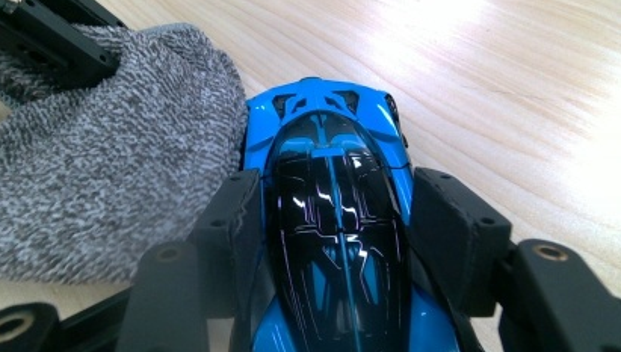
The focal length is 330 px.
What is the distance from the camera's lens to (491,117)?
16.5 centimetres

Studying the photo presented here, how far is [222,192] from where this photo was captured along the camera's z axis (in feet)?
0.266

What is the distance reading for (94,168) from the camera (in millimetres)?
111

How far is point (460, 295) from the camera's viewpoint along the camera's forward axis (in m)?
0.070

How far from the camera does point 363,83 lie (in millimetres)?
181

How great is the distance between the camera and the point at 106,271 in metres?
0.102

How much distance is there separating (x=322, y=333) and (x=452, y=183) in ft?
0.155

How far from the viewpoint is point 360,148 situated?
0.101 metres

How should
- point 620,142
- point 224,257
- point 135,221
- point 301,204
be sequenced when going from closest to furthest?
1. point 224,257
2. point 301,204
3. point 135,221
4. point 620,142

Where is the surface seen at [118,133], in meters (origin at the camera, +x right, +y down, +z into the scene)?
(-0.070, -0.015, 0.118)

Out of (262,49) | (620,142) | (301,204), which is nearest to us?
(301,204)

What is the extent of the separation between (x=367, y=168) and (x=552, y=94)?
0.143 m

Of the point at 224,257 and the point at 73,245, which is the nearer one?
the point at 224,257

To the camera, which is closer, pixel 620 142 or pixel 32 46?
pixel 32 46

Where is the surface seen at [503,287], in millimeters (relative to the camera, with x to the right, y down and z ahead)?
(38, 22, 65)

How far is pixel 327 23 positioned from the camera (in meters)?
0.215

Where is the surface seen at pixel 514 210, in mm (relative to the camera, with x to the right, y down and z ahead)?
(84, 14, 136)

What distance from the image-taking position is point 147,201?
10.9 centimetres

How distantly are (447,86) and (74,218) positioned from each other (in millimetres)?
178

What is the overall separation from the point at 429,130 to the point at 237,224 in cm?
12.2

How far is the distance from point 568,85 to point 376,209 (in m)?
0.163

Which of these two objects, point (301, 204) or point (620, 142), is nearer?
point (301, 204)
